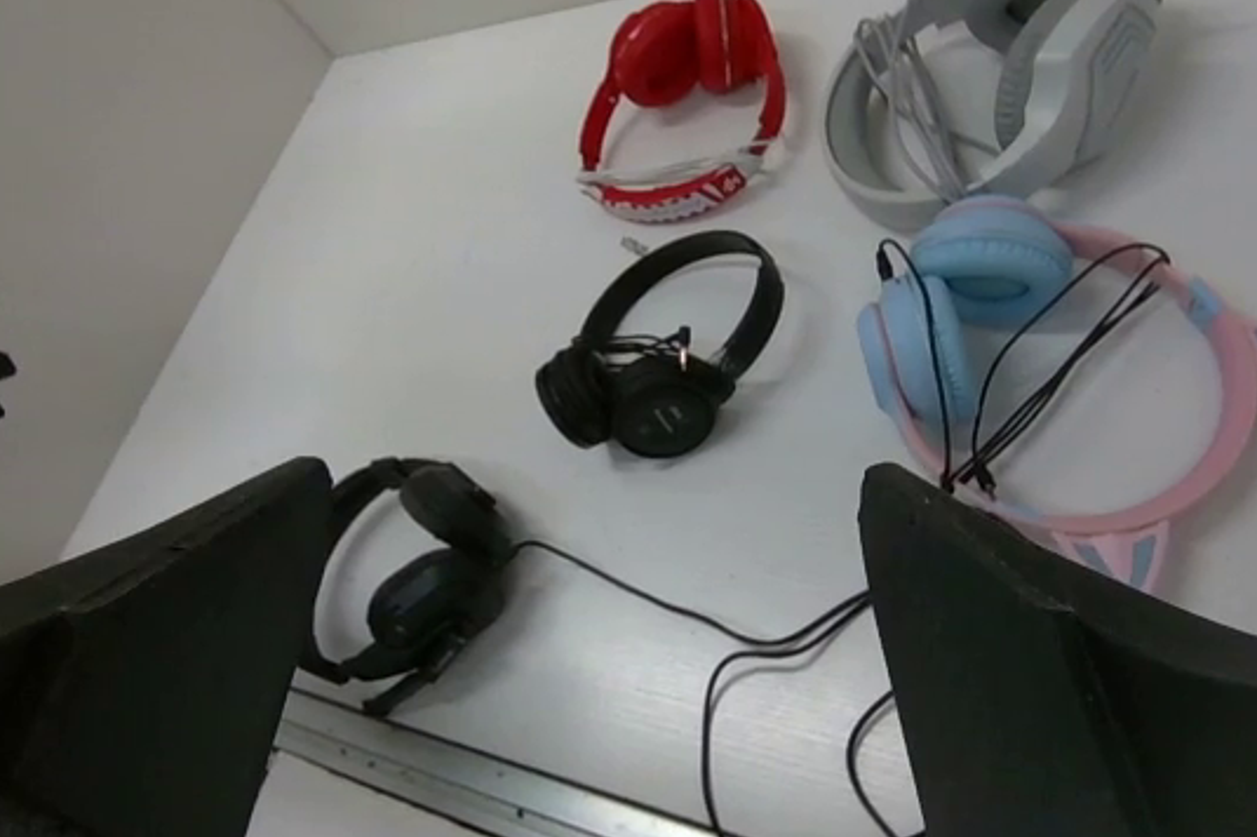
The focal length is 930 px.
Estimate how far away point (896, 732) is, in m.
0.472
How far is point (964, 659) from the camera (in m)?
0.103
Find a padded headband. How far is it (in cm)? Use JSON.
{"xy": [750, 337], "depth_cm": 58.3}
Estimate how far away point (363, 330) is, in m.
0.843
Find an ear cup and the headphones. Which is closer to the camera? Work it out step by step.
Ear cup: at (995, 252), depth ≈ 50.2 cm
Headphones: at (708, 41), depth ≈ 72.0 cm
Depths: 50.2 < 72.0
Closer: ear cup
